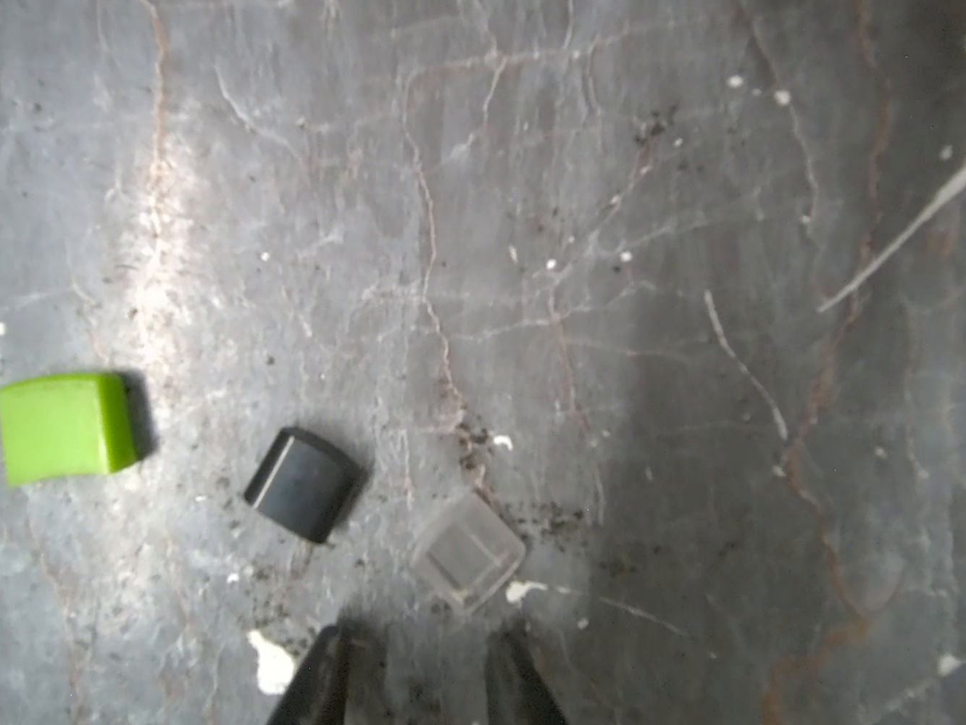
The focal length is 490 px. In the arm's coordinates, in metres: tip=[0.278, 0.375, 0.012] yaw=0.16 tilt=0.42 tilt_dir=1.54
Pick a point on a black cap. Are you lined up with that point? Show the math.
Black cap: at (304, 483)
Where the gripper would land: (429, 644)
Gap right in the picture ≈ -0.023 m
Gap up in the picture ≈ 0.033 m
Picture right, in the arm's axes = (cos(yaw), sin(yaw)) = (cos(0.16), sin(0.16)) = (0.987, 0.159)
Picture up, in the arm's axes = (-sin(yaw), cos(yaw)) = (-0.159, 0.987)
Move = gap right × picture right + gap up × picture up = -0.023 × (0.987, 0.159) + 0.033 × (-0.159, 0.987) = (-0.028, 0.029) m
New position = tip + move = (0.278, 0.375) + (-0.028, 0.029) = (0.250, 0.404) m
Length of the move = √((-0.028)² + 0.029²) = 0.040 m
Lined up (within 0.02 m)? 0.040 ≥ 0.02, so no
